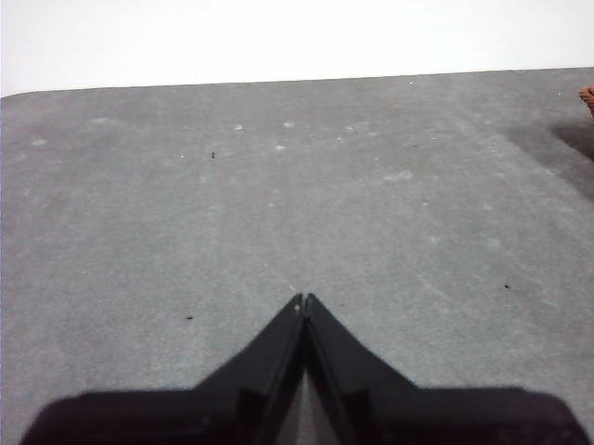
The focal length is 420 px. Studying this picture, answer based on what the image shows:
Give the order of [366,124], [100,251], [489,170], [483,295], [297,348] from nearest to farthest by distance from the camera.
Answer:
[297,348]
[483,295]
[100,251]
[489,170]
[366,124]

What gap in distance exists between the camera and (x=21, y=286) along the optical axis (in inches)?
11.67

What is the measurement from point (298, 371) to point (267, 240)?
0.762ft

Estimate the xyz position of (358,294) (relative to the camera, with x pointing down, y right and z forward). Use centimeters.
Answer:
(4.9, 3.7, 28.8)

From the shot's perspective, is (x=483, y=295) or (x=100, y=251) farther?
(x=100, y=251)

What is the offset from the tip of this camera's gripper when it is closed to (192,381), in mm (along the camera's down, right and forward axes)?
(61, -61, 101)

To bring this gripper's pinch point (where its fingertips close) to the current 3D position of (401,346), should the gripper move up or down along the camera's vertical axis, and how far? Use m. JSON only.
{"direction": "down", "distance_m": 0.047}

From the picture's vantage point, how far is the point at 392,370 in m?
0.09

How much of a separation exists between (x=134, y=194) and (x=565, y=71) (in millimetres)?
723

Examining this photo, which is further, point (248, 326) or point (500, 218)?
point (500, 218)

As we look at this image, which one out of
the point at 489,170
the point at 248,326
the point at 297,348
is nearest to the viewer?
the point at 297,348

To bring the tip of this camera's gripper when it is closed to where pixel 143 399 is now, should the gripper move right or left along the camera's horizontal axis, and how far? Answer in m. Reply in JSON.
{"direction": "left", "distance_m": 0.021}

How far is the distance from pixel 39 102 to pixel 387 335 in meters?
0.61

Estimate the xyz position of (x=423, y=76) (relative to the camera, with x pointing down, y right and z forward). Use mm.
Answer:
(-245, 199, 705)

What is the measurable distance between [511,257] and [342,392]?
0.29m

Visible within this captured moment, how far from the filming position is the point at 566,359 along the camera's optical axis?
0.25 meters

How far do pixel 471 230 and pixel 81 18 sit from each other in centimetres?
60.2

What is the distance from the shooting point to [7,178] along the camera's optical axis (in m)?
0.42

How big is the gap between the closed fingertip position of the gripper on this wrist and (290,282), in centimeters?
16.6

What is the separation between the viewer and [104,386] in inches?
9.14

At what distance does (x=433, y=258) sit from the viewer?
320mm

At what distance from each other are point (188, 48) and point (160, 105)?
113 millimetres

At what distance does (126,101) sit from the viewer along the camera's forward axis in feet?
2.01

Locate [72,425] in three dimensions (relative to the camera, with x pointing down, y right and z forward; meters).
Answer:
(0.025, -0.029, 0.052)

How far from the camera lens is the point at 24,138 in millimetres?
506

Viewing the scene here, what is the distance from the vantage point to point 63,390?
9.05 inches

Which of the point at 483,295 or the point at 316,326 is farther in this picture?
the point at 483,295
